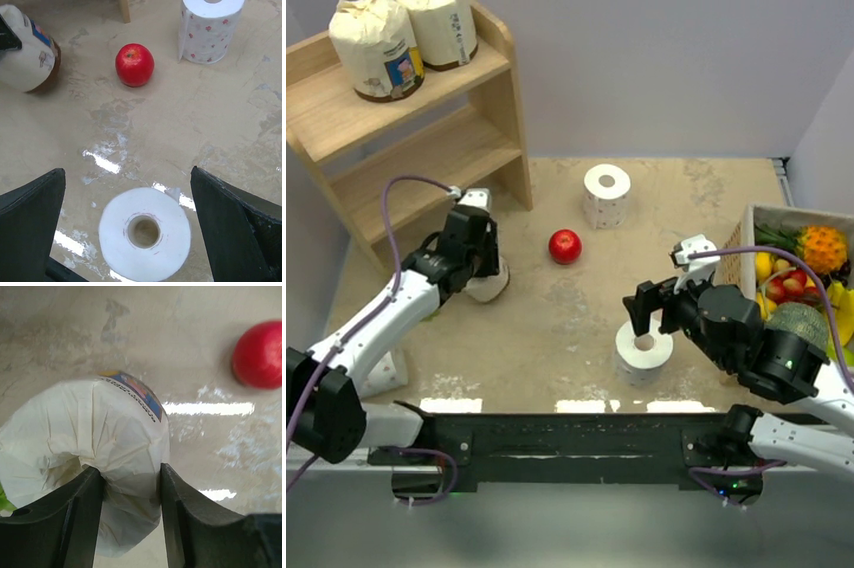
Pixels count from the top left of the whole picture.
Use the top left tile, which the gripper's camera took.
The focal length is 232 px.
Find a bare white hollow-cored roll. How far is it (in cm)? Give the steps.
Location: (113, 231)
Edge pixels: (98, 234), (191, 234)
Apparent size = 191 - 98 = 93 px
Real size ≈ 10.9 cm
Depth = focal length * real size / apparent size = 232 * 10.9 / 93 = 27.2 cm
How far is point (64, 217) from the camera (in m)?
0.406
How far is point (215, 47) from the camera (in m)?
0.444
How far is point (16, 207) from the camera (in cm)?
8.5
